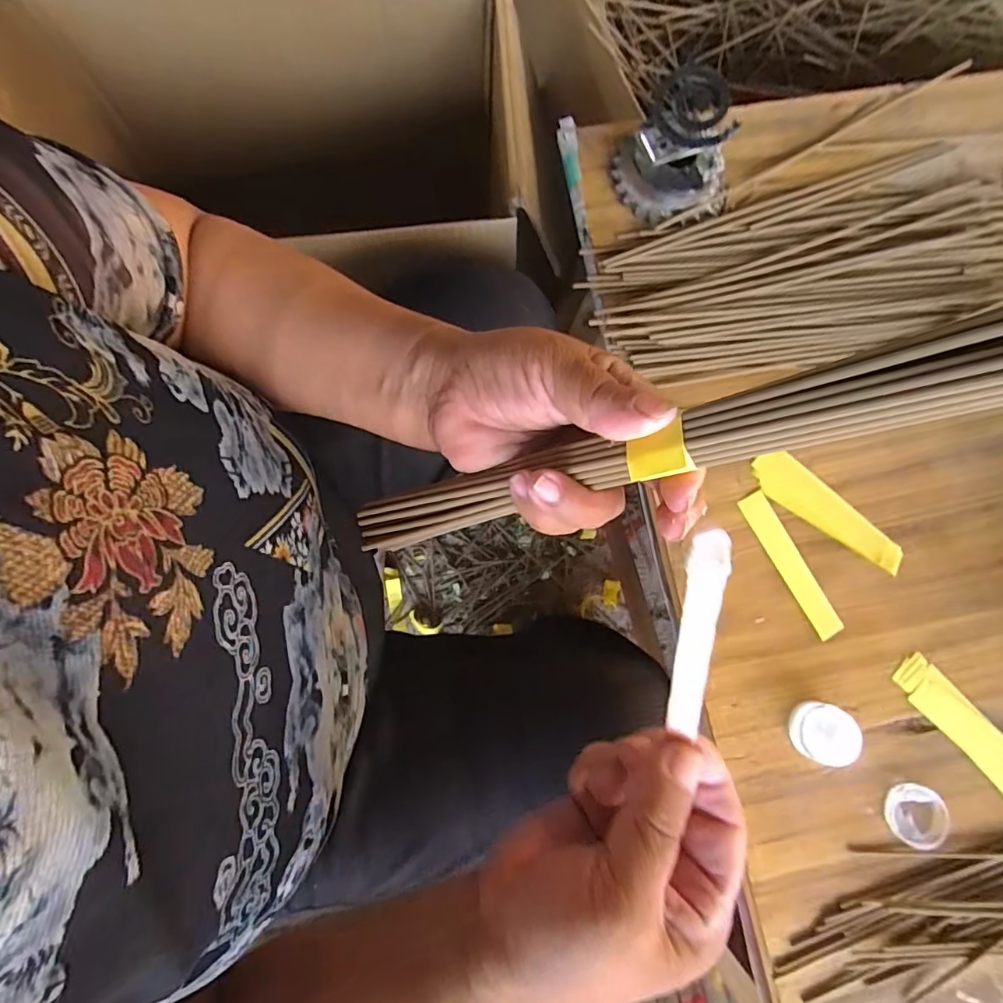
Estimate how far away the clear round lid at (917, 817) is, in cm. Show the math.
Edges: (917, 783), (917, 850)
Actual span ~ 4.5 cm
Span in pixels = 850 - 783 = 67 px
Focal length ~ 530 px
Depth = focal length * actual span / span in pixels = 530 * 4.5 / 67 = 35.6 cm
